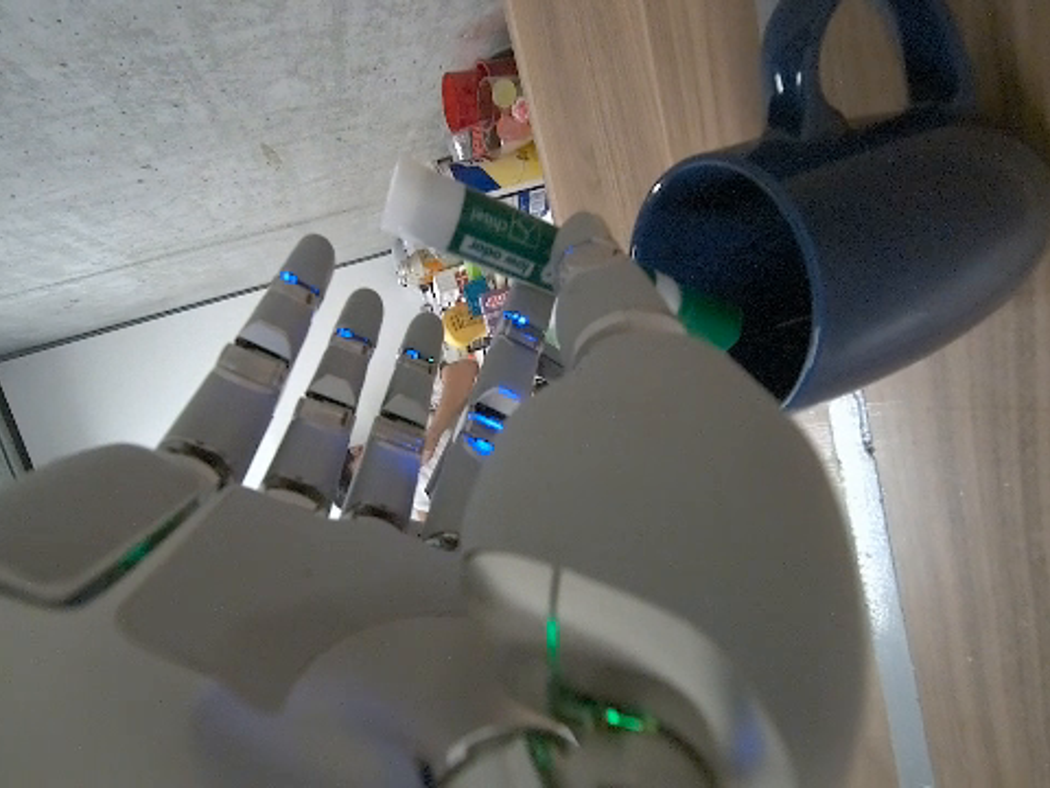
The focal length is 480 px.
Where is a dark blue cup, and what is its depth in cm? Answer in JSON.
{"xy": [865, 228], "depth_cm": 12.1}
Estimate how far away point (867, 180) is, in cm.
12.5
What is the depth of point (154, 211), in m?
0.97
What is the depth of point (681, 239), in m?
0.18
